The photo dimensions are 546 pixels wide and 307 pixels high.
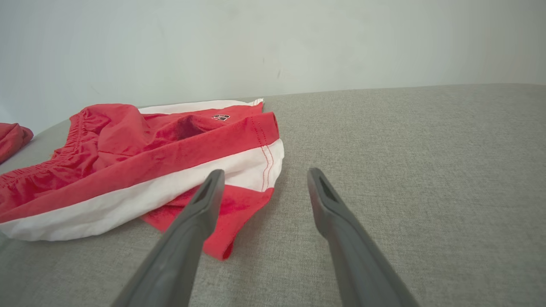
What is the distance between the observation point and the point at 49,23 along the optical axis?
0.531 metres

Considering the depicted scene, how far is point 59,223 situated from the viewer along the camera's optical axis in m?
0.165

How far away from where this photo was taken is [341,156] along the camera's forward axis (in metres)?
0.205

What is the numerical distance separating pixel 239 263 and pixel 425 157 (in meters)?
0.186

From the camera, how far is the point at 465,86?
0.971 ft

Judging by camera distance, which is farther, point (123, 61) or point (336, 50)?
point (123, 61)

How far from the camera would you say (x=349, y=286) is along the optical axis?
0.065 m

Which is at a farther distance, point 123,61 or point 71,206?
point 123,61

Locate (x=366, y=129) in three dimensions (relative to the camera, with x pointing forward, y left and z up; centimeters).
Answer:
(23.5, -10.4, 4.6)

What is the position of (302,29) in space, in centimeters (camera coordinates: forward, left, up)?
(44.0, -6.1, 30.1)

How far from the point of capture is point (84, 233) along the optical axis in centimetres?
17.5

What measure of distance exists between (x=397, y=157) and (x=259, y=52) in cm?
41.9

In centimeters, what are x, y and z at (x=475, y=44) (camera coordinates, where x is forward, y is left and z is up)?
(39.0, -39.8, 24.9)

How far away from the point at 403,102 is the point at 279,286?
0.278 metres

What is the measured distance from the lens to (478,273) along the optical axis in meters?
0.117

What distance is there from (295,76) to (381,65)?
0.620ft

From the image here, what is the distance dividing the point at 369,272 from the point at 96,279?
19.4 cm

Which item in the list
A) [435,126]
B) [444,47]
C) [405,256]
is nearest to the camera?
[405,256]

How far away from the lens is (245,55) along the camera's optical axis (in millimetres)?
494

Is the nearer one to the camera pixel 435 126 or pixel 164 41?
pixel 435 126

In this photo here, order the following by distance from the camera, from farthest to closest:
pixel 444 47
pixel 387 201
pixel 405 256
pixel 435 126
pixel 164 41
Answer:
pixel 164 41
pixel 444 47
pixel 435 126
pixel 387 201
pixel 405 256

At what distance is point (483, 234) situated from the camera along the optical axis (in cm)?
13.2

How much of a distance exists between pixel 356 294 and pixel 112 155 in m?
0.239
